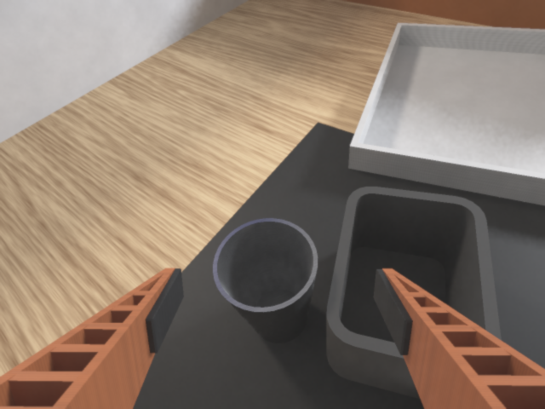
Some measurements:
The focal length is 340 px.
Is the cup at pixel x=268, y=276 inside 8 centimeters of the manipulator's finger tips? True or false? false
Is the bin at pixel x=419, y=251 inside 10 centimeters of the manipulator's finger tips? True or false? false
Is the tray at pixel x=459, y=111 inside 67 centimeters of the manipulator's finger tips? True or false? true
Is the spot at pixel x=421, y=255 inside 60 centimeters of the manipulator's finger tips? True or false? true
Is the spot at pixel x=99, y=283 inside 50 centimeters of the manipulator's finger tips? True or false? true
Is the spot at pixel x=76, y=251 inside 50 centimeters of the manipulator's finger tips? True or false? true
